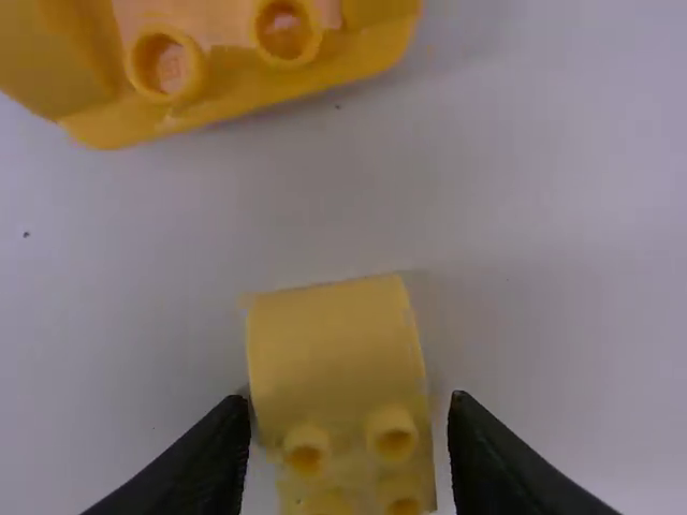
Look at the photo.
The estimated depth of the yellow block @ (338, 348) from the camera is 7.8 cm.
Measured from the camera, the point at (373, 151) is 7.8 cm away.
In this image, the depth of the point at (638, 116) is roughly 8.1 cm.
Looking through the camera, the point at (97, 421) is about 9.2 cm away.
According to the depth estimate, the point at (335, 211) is 8.1 cm from the camera.
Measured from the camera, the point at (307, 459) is 8.0 cm away.
